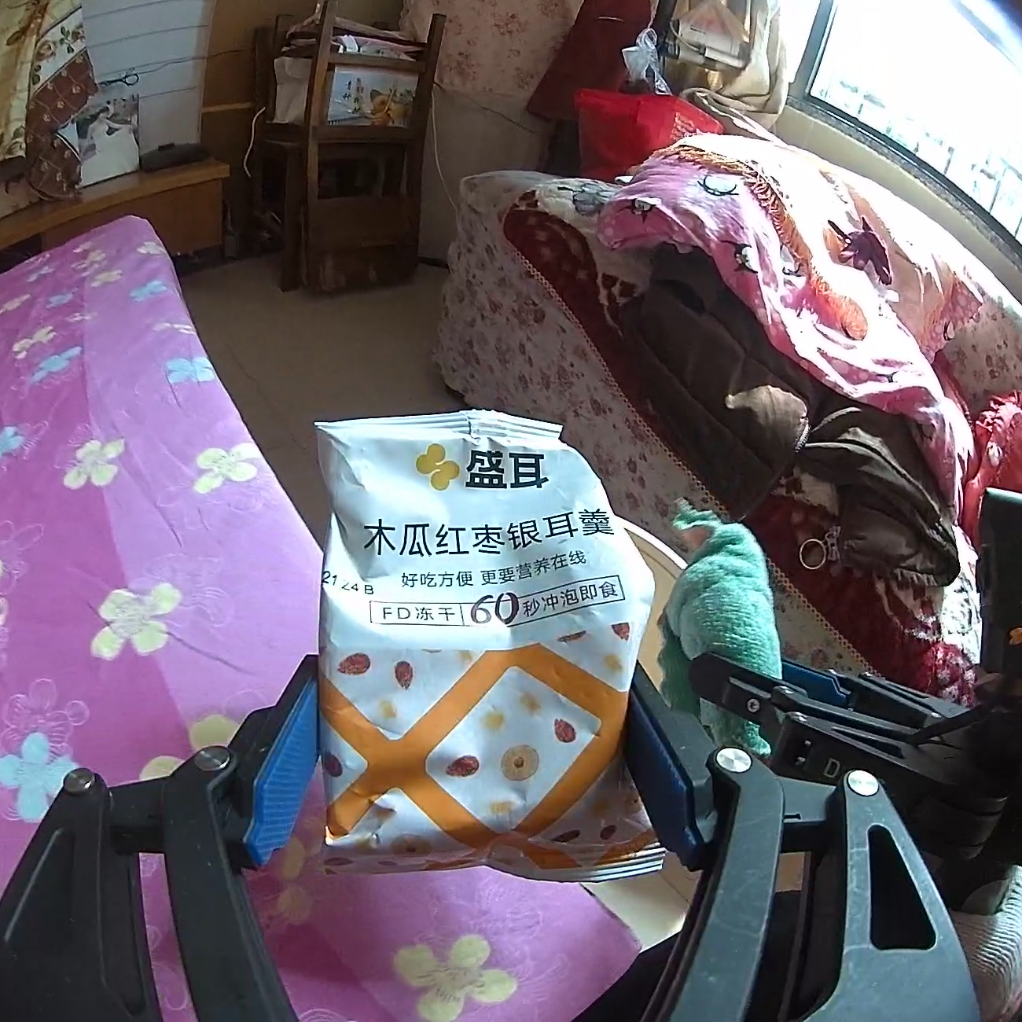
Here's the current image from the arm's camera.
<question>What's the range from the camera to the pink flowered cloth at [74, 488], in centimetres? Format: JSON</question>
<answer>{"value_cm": 19.0}</answer>
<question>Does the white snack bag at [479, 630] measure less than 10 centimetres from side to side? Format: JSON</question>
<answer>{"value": true}</answer>
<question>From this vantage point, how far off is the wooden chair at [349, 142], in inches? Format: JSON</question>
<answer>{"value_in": 37.3}</answer>
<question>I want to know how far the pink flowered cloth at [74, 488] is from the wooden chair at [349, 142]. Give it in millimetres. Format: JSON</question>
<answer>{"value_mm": 1297}</answer>
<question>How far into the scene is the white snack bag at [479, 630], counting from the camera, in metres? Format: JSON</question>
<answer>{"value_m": 0.109}</answer>
